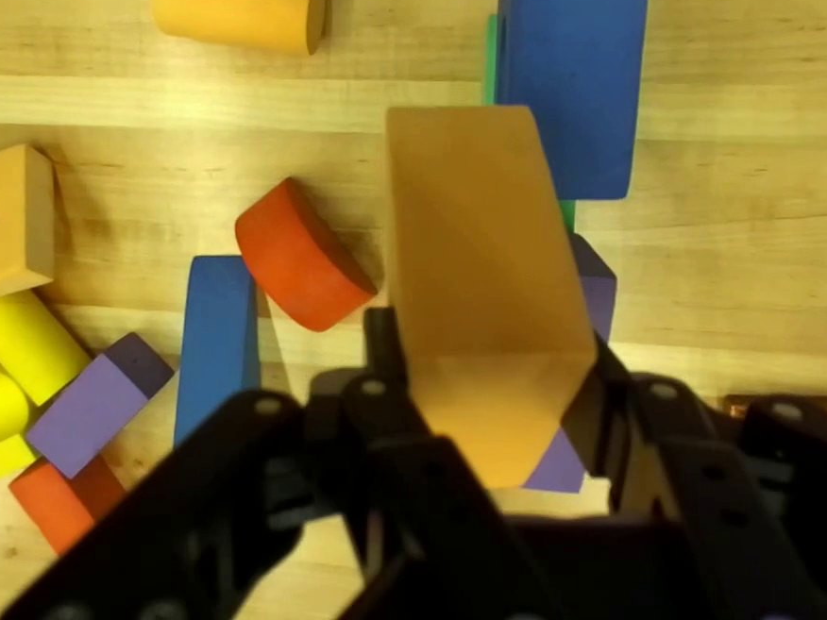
[request] Let's figure out how wide the purple block at [102, 399] is. I need it in centimeters. Return JSON.
[reply] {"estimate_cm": 3.7}
[request] Is the purple block at [102, 399] farther from the camera than the wooden cylinder at [224, 0], or is it the other way around? Return JSON.
[reply] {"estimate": "purple block"}
[request] How much does the purple block at [102, 399] measure along its longest side, in centimeters? Return JSON.
[reply] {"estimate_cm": 8.5}
